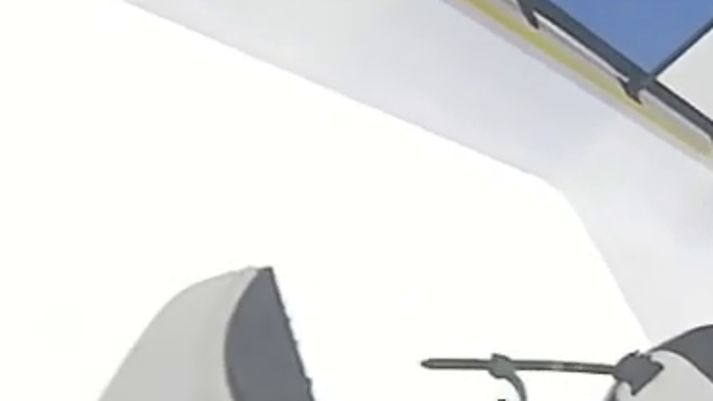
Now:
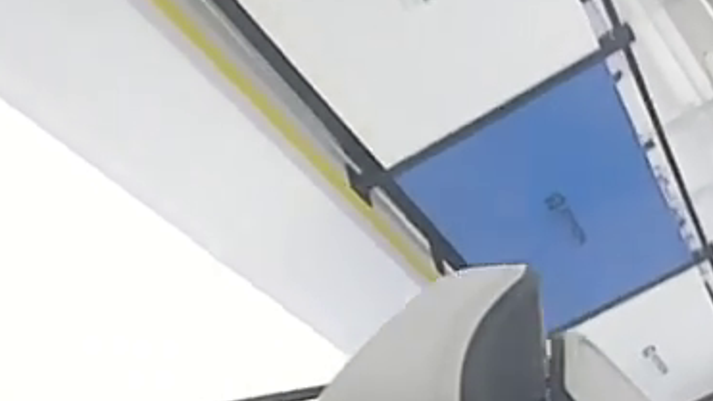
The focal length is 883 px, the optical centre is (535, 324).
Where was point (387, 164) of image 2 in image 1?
out of view
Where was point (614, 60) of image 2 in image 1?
out of view
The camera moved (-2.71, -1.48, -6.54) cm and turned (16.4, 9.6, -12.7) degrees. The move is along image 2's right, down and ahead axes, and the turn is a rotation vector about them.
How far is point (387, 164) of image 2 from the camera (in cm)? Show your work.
Match in image 1: out of view, so can't triangulate
Depth by eye: about 244.4 cm
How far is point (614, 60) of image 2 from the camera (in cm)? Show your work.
Match in image 1: out of view, so can't triangulate
Depth by eye: about 233.5 cm
